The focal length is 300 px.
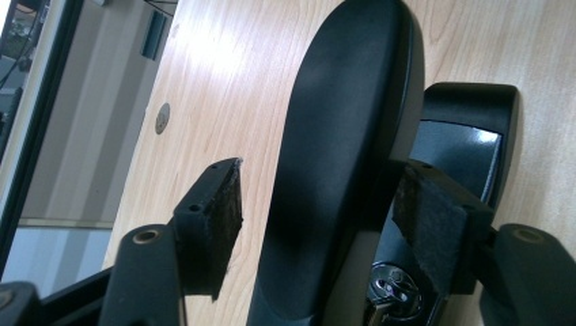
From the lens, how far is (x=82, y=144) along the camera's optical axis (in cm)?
125.7

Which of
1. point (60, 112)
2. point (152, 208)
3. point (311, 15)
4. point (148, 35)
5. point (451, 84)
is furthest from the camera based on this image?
point (148, 35)

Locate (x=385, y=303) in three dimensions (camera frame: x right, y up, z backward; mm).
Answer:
(46, -67, -140)

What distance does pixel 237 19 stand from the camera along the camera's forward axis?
340mm

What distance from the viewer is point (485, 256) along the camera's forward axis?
0.206ft

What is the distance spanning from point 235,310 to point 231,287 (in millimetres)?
19

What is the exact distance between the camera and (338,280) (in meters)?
0.071

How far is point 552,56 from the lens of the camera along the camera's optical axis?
0.425 ft

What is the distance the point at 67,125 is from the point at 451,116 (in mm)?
1463

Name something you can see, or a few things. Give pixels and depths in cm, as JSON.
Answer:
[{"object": "metal lock cylinder", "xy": [394, 291], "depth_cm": 14.1}, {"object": "glossy black base plate", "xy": [469, 136], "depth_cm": 13.3}]

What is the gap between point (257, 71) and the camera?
0.949ft

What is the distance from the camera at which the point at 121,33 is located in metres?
1.283

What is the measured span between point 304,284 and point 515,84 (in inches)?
5.49

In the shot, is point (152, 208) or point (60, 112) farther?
point (60, 112)

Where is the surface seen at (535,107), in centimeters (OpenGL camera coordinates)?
(11.0, 2.4, -13.0)

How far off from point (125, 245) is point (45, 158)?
4.767ft

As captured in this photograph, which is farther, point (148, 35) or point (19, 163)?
point (148, 35)

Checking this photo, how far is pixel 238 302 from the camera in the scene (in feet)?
0.796
